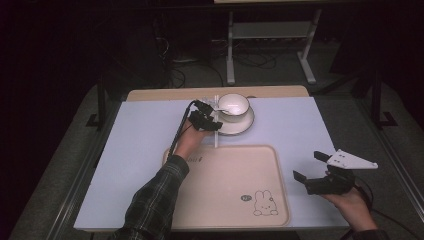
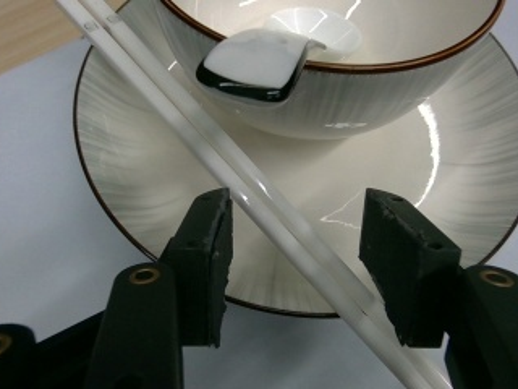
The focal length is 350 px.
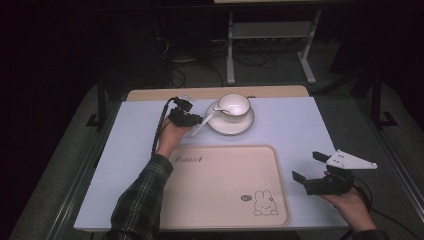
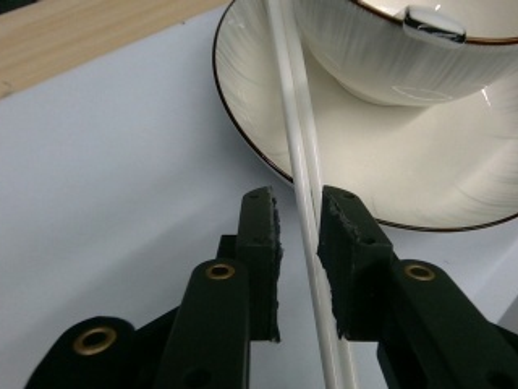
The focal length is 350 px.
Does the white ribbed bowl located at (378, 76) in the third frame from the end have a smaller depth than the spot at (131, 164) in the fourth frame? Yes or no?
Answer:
Yes.
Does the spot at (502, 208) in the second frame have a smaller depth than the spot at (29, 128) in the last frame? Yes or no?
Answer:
Yes.
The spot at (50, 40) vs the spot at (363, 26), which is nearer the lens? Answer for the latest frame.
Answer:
The spot at (363, 26).
